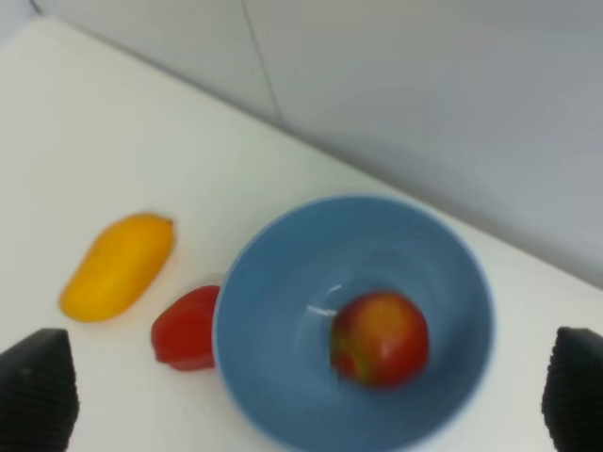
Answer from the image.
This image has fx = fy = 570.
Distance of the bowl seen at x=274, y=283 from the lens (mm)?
472 mm
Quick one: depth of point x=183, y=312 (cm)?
47.4 cm
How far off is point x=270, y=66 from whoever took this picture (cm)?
52.9 cm
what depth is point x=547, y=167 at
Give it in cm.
40.6 cm
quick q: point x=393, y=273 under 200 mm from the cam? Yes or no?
no
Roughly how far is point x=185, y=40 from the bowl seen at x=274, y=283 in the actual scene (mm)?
284 mm
